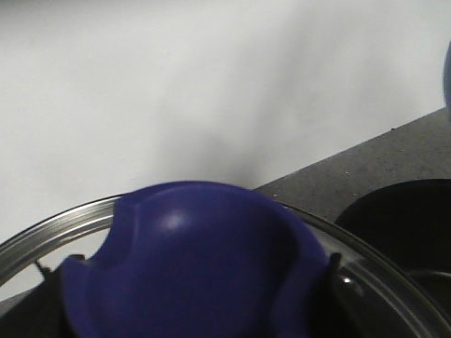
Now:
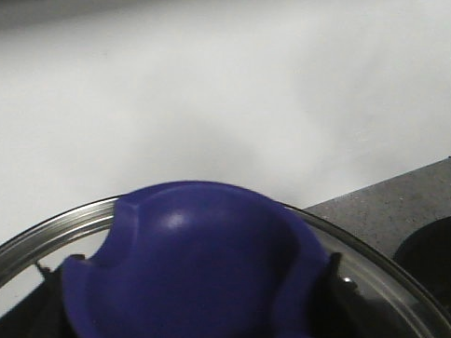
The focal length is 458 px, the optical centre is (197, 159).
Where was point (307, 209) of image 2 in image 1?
[258, 189]
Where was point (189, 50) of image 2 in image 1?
[125, 36]
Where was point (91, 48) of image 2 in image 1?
[20, 38]
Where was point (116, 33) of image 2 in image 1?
[46, 21]
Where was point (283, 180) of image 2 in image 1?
[233, 162]
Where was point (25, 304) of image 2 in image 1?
on the gripper
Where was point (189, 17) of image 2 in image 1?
[122, 1]
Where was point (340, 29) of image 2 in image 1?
[278, 9]
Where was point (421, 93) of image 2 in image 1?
[361, 69]
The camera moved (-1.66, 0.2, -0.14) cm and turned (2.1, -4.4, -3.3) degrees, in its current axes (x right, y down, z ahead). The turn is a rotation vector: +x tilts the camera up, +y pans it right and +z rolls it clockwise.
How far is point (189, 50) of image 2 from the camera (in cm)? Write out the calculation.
Same point in image 1: (125, 36)
Lens distortion: small
Without the rotation = (125, 36) rotated by (-2.1, 4.4, 3.3) degrees = (168, 52)
Parallax in x = 168 - 189 = -21 px
Pixels from centre = 168 - 197 = -29 px
Depth = (focal length * move right - pixels from centre * move ahead) / parallax = (458 * (-1.66) - (-29) * (-0.14)) / (-21) = (-760.28 - 4.06) / (-21) = -764.34 / (-21) = 36.4 cm
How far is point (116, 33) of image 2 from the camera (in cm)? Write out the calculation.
Same point in image 1: (46, 21)
Lens distortion: small
Without the rotation = (46, 21) rotated by (-2.1, 4.4, 3.3) degrees = (93, 35)
Parallax in x = 93 - 116 = -23 px
Pixels from centre = 93 - 197 = -104 px
Depth = (focal length * move right - pixels from centre * move ahead) / parallax = (458 * (-1.66) - (-104) * (-0.14)) / (-23) = (-760.28 - 14.56) / (-23) = -774.84 / (-23) = 33.7 cm
